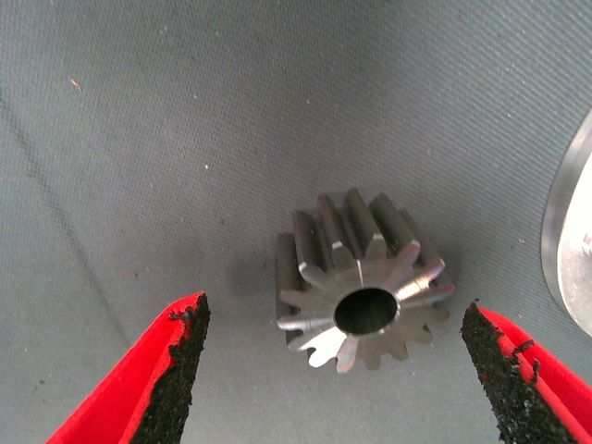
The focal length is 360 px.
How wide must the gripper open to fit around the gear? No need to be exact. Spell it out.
Four centimetres

